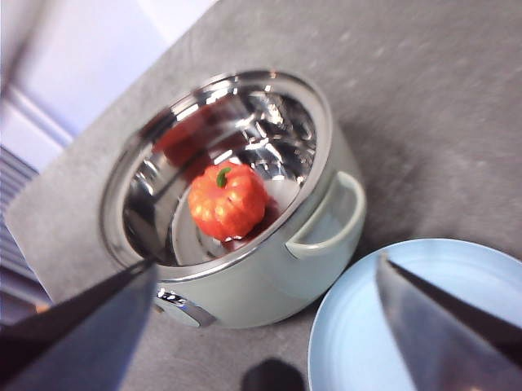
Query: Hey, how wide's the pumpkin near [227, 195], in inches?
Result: 2.9 inches
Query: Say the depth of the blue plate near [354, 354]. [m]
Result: 0.316 meters
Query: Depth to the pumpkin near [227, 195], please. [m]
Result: 0.339 meters
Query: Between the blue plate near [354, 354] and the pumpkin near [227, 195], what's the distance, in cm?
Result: 17.8 centimeters
